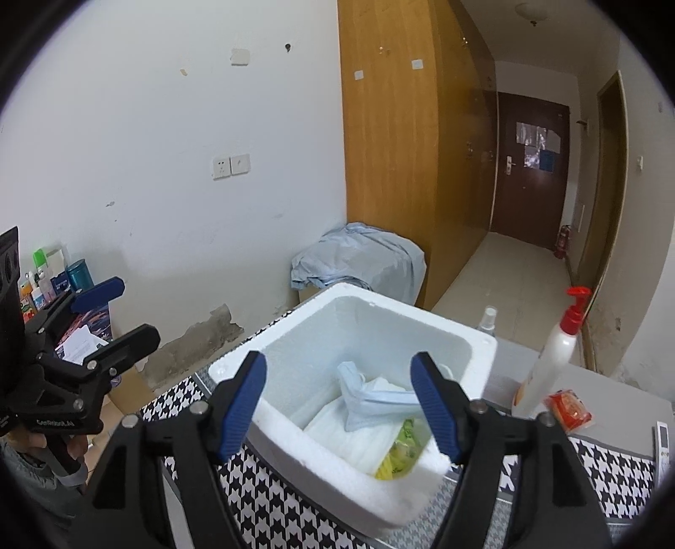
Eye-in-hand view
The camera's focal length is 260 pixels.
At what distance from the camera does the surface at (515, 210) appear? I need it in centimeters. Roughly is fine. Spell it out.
Two hundred eighty-three centimetres
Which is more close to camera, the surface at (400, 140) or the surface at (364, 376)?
The surface at (364, 376)
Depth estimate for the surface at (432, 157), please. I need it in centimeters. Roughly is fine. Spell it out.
One hundred twelve centimetres
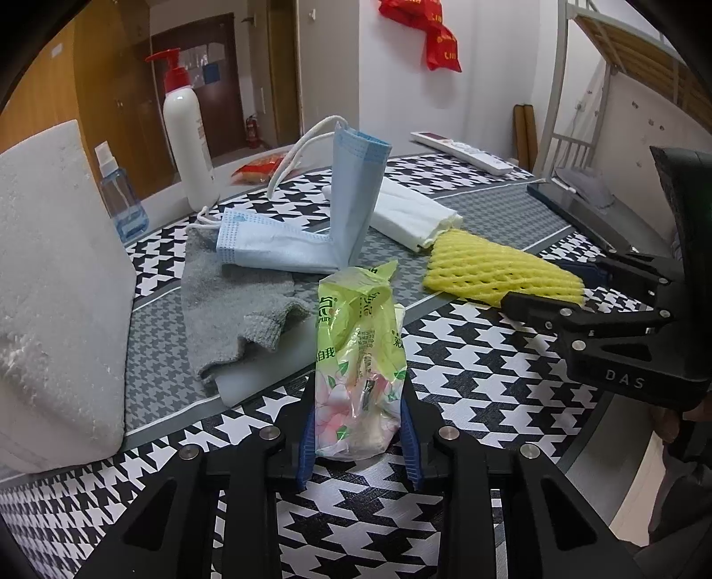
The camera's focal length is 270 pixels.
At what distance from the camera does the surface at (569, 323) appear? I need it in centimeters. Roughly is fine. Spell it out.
Eleven centimetres
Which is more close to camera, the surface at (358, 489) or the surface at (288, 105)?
The surface at (358, 489)
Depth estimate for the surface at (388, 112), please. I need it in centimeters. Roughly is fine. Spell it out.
One hundred twelve centimetres
